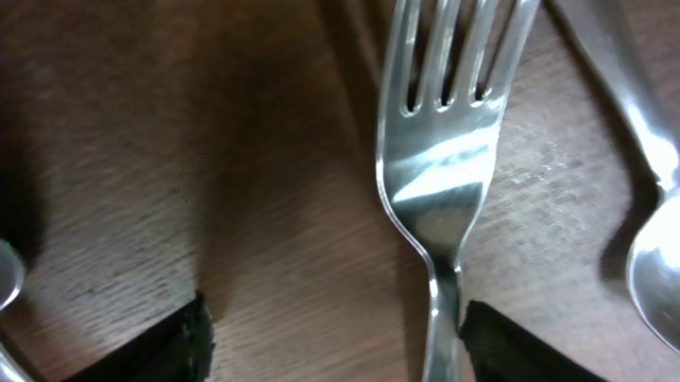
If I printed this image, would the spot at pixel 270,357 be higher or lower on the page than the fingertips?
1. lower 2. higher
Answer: 1
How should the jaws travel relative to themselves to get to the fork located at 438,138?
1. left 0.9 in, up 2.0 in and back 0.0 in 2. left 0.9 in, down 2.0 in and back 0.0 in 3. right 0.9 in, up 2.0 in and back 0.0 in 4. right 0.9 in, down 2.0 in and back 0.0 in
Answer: 3
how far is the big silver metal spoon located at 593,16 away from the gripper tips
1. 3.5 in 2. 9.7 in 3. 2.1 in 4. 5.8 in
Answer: 1
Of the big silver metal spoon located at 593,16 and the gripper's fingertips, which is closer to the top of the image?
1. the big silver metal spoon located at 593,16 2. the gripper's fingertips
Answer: 1
